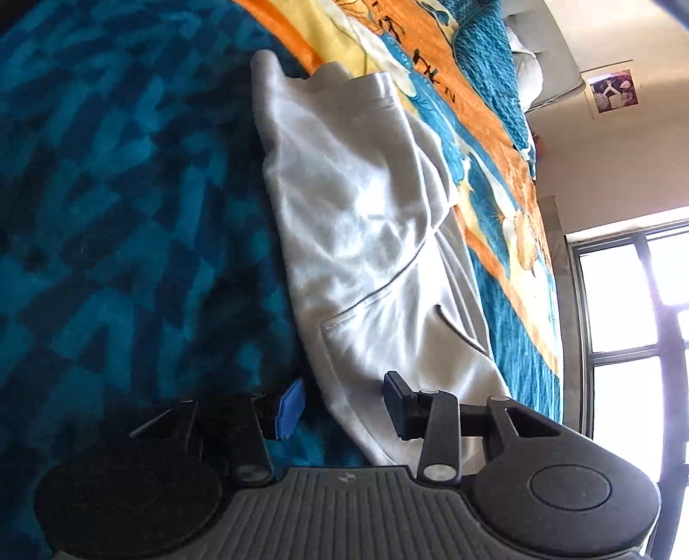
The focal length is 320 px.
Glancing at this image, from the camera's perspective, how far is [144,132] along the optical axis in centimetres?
10.2

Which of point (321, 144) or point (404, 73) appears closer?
point (321, 144)

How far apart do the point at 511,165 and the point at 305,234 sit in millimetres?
848

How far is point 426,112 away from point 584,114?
6.508 ft

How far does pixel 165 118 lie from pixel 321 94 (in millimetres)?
109

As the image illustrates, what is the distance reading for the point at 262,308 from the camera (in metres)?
0.140

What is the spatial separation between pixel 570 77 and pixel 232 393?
6.717 feet

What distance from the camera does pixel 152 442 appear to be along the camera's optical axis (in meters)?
0.063

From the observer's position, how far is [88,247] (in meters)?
0.086

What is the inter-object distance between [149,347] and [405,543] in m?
0.103

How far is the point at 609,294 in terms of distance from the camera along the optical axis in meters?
1.237

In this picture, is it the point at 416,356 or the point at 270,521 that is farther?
the point at 416,356

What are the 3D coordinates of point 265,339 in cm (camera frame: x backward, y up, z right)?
(-13.7, -1.6, -3.7)

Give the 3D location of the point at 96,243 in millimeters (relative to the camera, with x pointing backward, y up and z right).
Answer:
(-88, 22, -92)

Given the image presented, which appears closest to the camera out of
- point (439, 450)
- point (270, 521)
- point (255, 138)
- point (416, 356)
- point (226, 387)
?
point (270, 521)

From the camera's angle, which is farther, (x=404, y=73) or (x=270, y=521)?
(x=404, y=73)

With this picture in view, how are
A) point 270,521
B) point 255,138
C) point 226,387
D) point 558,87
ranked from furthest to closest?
1. point 558,87
2. point 255,138
3. point 226,387
4. point 270,521

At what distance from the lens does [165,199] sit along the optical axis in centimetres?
11.0

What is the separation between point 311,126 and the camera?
0.537 feet

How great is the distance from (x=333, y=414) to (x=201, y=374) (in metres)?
0.066

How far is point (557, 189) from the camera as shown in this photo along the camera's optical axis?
1.562m

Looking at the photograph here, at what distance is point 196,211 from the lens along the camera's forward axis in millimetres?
121

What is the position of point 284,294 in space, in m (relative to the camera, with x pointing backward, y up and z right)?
(-0.146, 0.004, -0.030)
